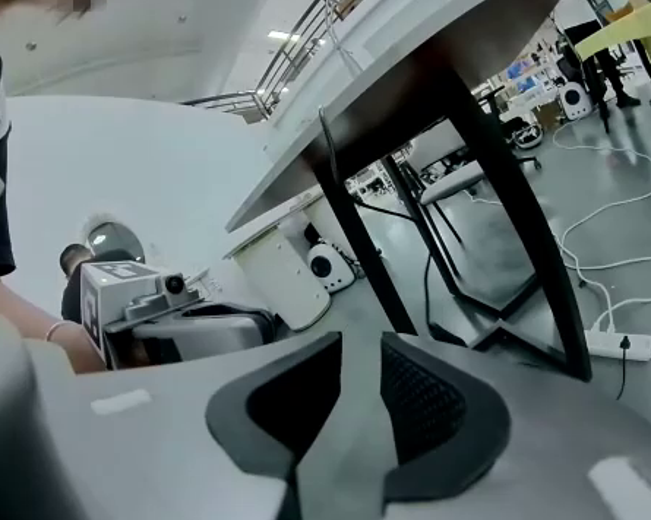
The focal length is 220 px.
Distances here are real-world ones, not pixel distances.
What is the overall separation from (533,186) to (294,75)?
461.5 cm

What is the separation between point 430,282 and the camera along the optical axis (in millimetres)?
1128

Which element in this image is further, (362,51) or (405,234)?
(362,51)

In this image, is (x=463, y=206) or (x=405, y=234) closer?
(x=463, y=206)

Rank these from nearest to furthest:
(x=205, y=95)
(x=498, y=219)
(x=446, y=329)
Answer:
(x=446, y=329) < (x=498, y=219) < (x=205, y=95)

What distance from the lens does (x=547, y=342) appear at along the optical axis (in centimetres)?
42.9

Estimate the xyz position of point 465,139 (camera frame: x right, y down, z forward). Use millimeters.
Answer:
(210, -181, 260)

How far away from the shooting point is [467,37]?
0.120m

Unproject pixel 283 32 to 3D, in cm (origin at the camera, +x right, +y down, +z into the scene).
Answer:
(-134.3, -550.9, 385.0)

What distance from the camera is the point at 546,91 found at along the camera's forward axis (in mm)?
1355

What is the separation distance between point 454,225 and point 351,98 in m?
1.560

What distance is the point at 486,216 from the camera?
121.6cm

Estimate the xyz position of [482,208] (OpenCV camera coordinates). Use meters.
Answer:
(1.153, -0.362, 1.352)

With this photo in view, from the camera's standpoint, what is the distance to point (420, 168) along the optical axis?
107.3 cm

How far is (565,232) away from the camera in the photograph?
1.986 ft

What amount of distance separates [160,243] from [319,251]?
4.100ft

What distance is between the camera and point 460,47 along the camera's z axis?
0.457 feet

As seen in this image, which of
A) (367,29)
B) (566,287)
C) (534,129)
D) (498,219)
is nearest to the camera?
(566,287)

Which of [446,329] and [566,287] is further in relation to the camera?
[446,329]

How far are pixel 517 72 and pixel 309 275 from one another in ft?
11.107

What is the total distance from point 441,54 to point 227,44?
6135 mm

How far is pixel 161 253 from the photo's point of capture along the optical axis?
1569 millimetres

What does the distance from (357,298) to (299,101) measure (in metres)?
3.676
